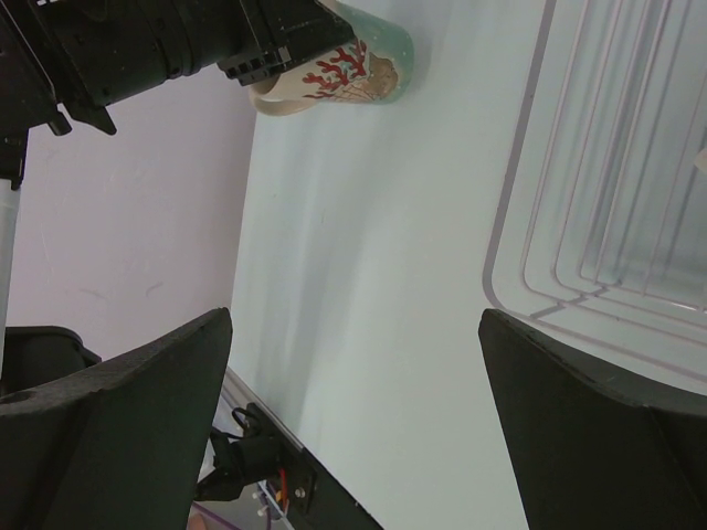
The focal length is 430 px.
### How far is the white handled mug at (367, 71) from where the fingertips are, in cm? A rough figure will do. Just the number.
30

